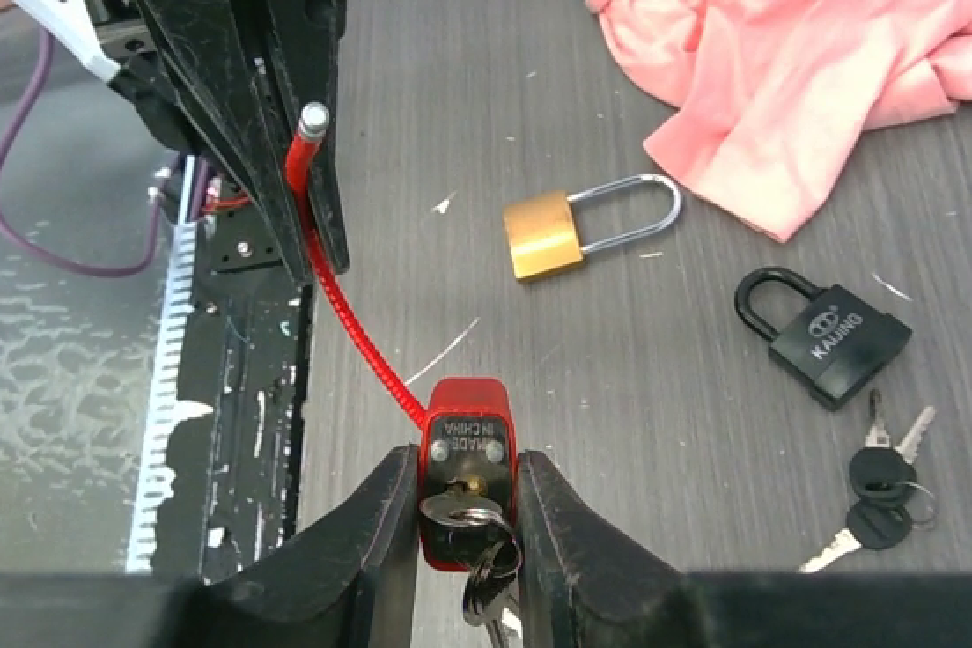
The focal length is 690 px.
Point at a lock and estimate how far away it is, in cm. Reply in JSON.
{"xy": [837, 342], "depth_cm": 36.3}
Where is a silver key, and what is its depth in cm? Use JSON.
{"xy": [846, 544], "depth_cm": 35.5}
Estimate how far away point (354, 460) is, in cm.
46.1
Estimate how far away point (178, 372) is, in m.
0.529
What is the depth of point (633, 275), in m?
0.440
